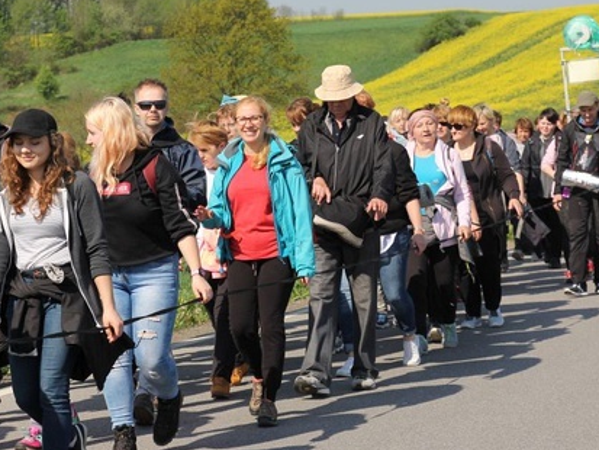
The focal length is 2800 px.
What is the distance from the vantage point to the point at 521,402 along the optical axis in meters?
16.7

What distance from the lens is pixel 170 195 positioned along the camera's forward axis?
14.8m

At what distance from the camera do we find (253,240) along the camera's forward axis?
1640cm

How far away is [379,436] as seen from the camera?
50.1 ft

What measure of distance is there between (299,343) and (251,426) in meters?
6.38

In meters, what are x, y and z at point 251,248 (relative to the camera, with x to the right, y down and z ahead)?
(-0.28, 0.14, 16.42)

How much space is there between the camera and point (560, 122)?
123ft

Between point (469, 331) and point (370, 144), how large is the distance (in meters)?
5.55

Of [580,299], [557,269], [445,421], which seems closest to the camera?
[445,421]

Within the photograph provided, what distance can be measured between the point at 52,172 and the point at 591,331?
35.2 feet

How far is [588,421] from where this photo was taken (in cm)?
1534

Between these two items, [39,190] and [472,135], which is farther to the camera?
[472,135]

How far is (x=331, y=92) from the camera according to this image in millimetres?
18530

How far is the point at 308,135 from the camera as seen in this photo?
62.4 feet

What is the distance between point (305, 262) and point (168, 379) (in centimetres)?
169

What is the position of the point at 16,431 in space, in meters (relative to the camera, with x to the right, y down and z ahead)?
(-1.67, 1.22, 16.49)

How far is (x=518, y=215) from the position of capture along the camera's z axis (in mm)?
25627

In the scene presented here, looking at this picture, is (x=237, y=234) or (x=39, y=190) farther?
(x=237, y=234)

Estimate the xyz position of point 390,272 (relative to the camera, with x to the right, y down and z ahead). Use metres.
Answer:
(0.66, 0.34, 20.15)

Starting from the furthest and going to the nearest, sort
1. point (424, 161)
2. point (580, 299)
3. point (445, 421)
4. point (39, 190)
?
1. point (580, 299)
2. point (424, 161)
3. point (445, 421)
4. point (39, 190)

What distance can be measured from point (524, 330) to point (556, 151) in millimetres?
5584

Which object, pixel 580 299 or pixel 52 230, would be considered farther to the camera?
pixel 580 299

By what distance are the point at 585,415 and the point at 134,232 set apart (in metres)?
2.84
